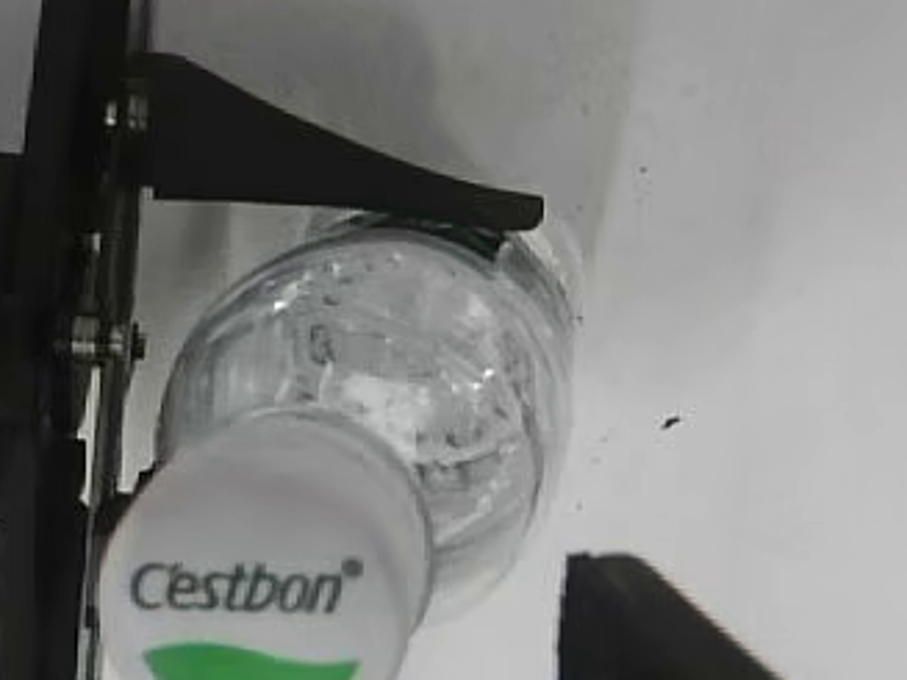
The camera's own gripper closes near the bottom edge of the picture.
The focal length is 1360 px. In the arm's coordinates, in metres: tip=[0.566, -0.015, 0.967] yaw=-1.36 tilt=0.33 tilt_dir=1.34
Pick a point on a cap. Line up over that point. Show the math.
Cap: at (251, 612)
Spot straight below the gripper: (280, 642)
Gap right in the picture: about -0.003 m
Gap up in the picture: about 0.003 m
Picture right, in the arm's axes = (cos(yaw), sin(yaw)) = (cos(-1.36), sin(-1.36)) = (0.209, -0.978)
Picture up, in the arm's axes = (-sin(yaw), cos(yaw)) = (0.978, 0.209)
Move = gap right * picture right + gap up * picture up = -0.003 * (0.209, -0.978) + 0.003 * (0.978, 0.209) = (0.002, 0.004) m
Target = tip + move = (0.566, -0.015) + (0.002, 0.004) = (0.568, -0.011) m
Length of the move = sqrt(0.002^2 + 0.004^2) = 0.004 m
Lined up before the move (within 0.02 m)? 0.004 < 0.02, so yes
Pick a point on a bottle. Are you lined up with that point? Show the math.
Bottle: at (414, 387)
Spot straight below the gripper: (280, 642)
Gap right in the picture: about 0.001 m
Gap up in the picture: about 0.007 m
Picture right, in the arm's axes = (cos(yaw), sin(yaw)) = (cos(-1.36), sin(-1.36)) = (0.209, -0.978)
Picture up, in the arm's axes = (-sin(yaw), cos(yaw)) = (0.978, 0.209)
Move = gap right * picture right + gap up * picture up = 0.001 * (0.209, -0.978) + 0.007 * (0.978, 0.209) = (0.007, 0.000) m
Target = tip + move = (0.566, -0.015) + (0.007, 0.000) = (0.573, -0.015) m
Length of the move = sqrt(0.007^2 + 0.000^2) = 0.007 m
Lined up (within 0.02 m)? 0.007 < 0.02, so yes
